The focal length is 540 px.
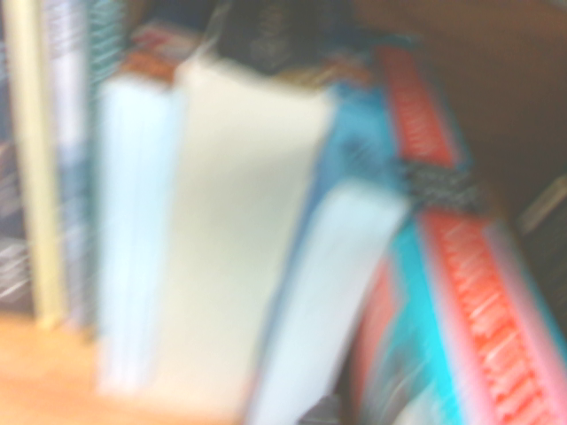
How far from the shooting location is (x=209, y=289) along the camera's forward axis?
0.485 feet

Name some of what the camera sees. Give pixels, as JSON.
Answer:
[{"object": "red-and-teal cover", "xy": [469, 293]}]

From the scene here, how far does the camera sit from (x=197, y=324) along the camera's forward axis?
0.510 ft
